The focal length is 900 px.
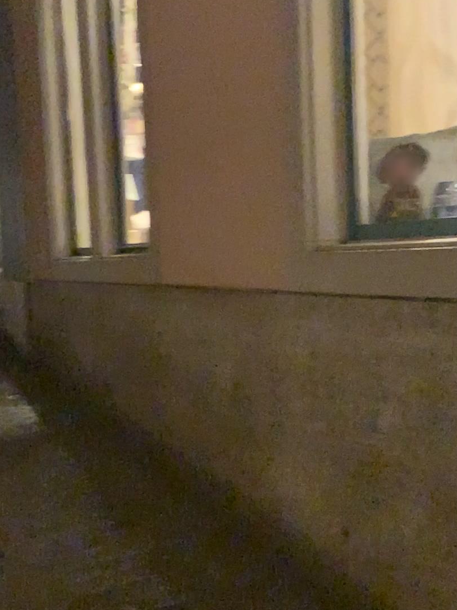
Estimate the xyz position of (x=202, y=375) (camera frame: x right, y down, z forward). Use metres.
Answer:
(-0.11, 0.30, 3.93)

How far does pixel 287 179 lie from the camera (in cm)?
318

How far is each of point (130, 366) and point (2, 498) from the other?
1.06 metres

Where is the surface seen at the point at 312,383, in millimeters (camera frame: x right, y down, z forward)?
(287, 269, 3077)

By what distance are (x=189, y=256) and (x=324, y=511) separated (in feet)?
4.89

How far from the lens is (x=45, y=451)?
179 inches

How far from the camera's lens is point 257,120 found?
135 inches

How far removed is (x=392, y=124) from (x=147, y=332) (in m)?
1.81

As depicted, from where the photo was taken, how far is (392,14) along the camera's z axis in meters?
3.10

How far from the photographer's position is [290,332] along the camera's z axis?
10.5ft

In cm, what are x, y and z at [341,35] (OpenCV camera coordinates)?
(39, -93, 310)

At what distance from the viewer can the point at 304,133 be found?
3120 mm

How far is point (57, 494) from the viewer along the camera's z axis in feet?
13.0

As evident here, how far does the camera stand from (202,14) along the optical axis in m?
3.80

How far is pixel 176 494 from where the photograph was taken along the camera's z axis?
12.9 ft
